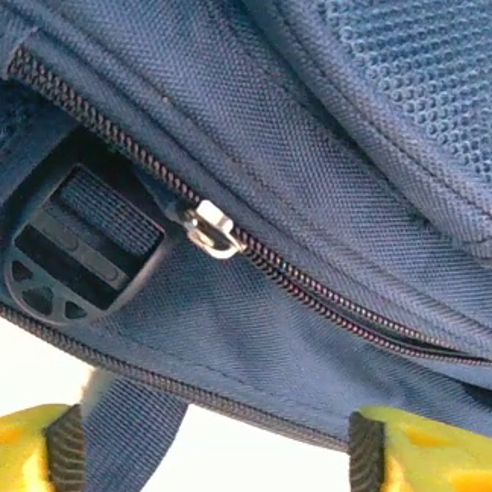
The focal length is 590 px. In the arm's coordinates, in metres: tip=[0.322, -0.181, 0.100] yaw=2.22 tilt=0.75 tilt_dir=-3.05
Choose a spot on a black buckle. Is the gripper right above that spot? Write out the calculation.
Black buckle: at (81, 257)
Where the gripper would land: (83, 377)
Error right in the picture ≈ -0.013 m
Error up in the picture ≈ 0.030 m
Picture right, in the arm's axes = (cos(yaw), sin(yaw)) = (cos(2.22), sin(2.22)) = (-0.605, 0.797)
Picture up, in the arm's axes = (-sin(yaw), cos(yaw)) = (-0.797, -0.605)
Move = error right × picture right + error up × picture up = -0.013 × (-0.605, 0.797) + 0.030 × (-0.797, -0.605) = (-0.016, -0.029) m
Goal = tip + move = (0.322, -0.181) + (-0.016, -0.029) = (0.306, -0.210) m
Distance to move = √((-0.016)² + (-0.029)²) = 0.033 m
Lined up (within 0.02 m)? 0.033 ≥ 0.02, so no
